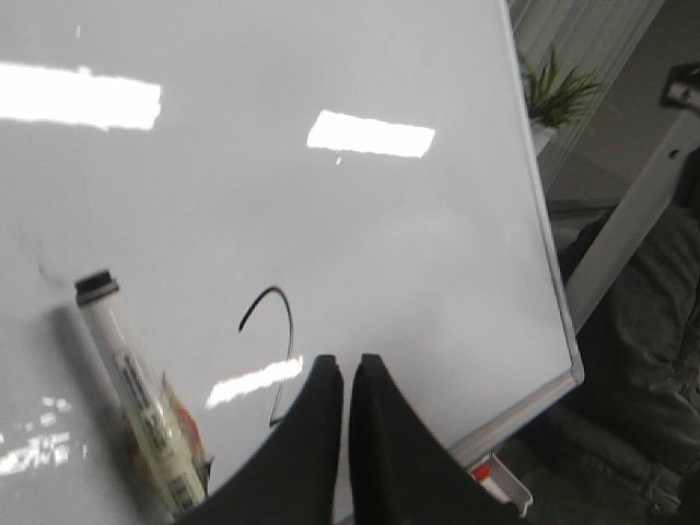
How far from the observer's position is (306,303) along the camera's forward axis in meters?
0.312

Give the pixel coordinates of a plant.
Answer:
(558,92)

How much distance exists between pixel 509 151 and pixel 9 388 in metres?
0.481

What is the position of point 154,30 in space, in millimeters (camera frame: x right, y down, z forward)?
(-97, -105, 270)

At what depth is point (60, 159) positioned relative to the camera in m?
0.229

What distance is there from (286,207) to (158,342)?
0.107m

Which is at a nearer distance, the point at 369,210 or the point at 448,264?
the point at 369,210

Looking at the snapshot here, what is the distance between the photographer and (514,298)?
510 mm

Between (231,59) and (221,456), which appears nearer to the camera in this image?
(221,456)

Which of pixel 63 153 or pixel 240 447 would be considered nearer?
pixel 63 153

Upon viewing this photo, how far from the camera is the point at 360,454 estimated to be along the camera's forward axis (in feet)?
0.319

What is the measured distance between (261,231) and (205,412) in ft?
0.323

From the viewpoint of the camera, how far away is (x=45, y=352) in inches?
8.28

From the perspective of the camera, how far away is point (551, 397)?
0.528 m

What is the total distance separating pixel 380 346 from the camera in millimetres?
352

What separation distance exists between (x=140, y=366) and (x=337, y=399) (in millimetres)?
151

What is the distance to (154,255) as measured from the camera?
25.1 centimetres

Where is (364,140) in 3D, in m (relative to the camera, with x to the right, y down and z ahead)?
(0.010, -0.070, 0.378)
